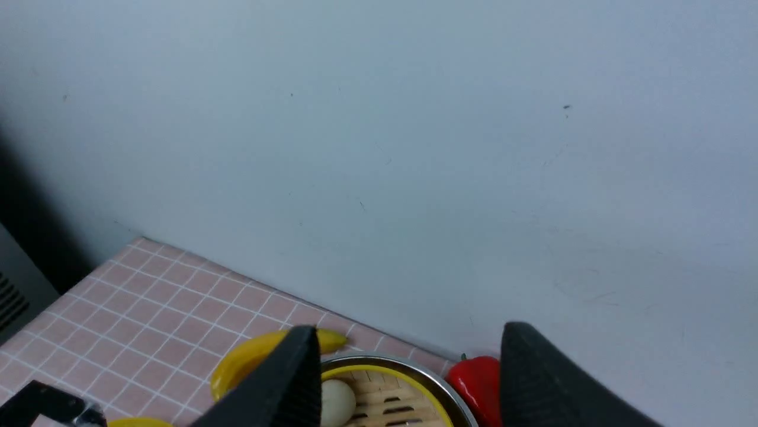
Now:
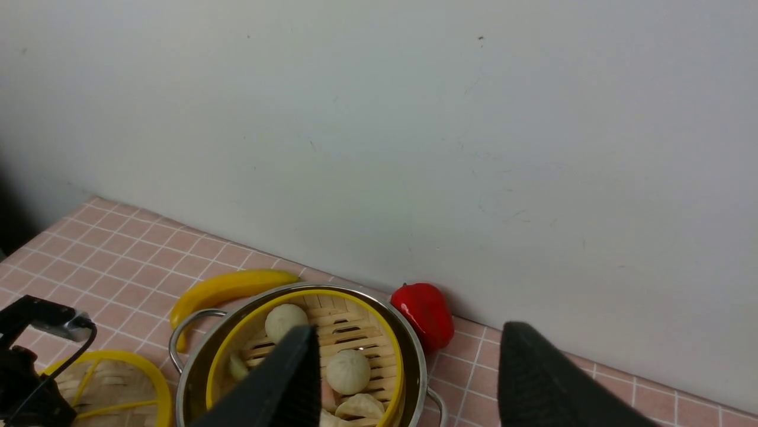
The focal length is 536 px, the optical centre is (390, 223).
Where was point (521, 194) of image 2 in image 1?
[606, 276]
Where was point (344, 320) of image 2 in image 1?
[396, 398]
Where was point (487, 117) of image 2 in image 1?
[566, 193]
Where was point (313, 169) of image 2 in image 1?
[361, 230]
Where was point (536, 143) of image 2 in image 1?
[628, 225]
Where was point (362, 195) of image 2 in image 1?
[415, 260]
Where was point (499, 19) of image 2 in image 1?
[587, 88]
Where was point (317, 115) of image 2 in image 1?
[366, 177]
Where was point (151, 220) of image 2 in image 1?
[196, 264]
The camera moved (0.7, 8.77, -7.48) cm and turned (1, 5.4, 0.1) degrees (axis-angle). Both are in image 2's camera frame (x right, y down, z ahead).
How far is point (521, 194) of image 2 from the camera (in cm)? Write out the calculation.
Same point in image 1: (606, 276)
Lens distortion: small
Without the rotation = (606, 276) rotated by (-1, -5.4, -0.1) degrees = (550, 283)
Disparity in y = 283 - 194 = 89 px
Pixels from centre = 283 - 223 = 60 px
Depth = (focal length * move down - pixels from centre * move ahead) / disparity = (536 * 8.77 - 60 * (-7.48)) / 89 = (4700.72 - (-448.8)) / 89 = 5149.52 / 89 = 57.9 cm
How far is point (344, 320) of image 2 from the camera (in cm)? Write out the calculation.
Same point in image 1: (396, 398)
Lens distortion: small
Without the rotation = (396, 398) rotated by (-1, -5.4, -0.1) degrees = (346, 409)
Disparity in y = 409 - 320 = 89 px
Pixels from centre = 409 - 223 = 186 px
Depth = (focal length * move down - pixels from centre * move ahead) / disparity = (536 * 8.77 - 186 * (-7.48)) / 89 = (4700.72 - (-1391.28)) / 89 = 6092 / 89 = 68.4 cm
